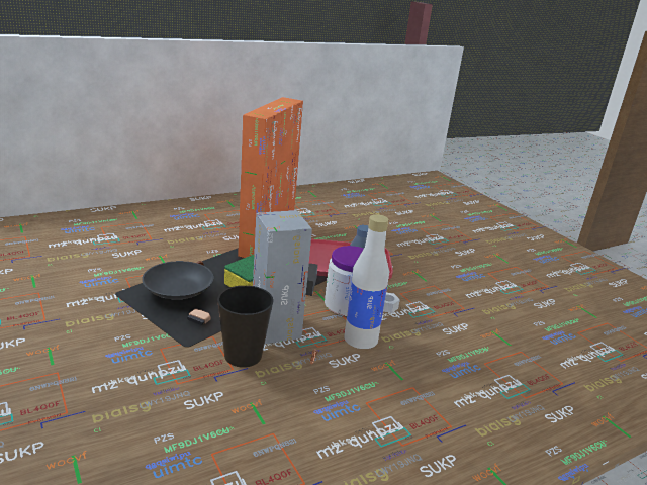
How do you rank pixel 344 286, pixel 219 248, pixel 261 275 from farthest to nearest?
pixel 219 248 > pixel 344 286 > pixel 261 275

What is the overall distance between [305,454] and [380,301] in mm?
288

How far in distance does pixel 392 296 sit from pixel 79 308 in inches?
22.47

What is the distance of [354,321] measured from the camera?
975mm

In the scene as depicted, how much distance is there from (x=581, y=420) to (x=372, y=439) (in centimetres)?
33.3

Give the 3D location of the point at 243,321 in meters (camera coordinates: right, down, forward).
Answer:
(-0.120, 0.118, 0.866)

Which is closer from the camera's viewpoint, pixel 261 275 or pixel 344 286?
pixel 261 275

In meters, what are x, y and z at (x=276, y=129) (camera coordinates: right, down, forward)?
(-0.094, -0.224, 1.155)

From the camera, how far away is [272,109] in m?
1.166

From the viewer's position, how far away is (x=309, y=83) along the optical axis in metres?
1.541

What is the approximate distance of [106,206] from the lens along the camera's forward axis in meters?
1.408

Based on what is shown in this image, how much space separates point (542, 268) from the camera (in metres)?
1.334

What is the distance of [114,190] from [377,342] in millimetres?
779

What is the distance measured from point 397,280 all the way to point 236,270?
0.342m

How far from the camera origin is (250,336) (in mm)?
885

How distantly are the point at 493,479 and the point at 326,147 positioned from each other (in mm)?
1087

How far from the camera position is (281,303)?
0.951 metres

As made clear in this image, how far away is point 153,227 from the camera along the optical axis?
4.361 ft

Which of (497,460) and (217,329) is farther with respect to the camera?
(217,329)

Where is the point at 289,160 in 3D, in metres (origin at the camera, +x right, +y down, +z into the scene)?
(-0.074, -0.180, 1.267)

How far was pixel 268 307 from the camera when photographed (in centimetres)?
88.2

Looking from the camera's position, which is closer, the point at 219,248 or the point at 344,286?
the point at 344,286

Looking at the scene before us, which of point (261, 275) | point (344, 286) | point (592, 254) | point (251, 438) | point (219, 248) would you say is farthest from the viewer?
point (592, 254)
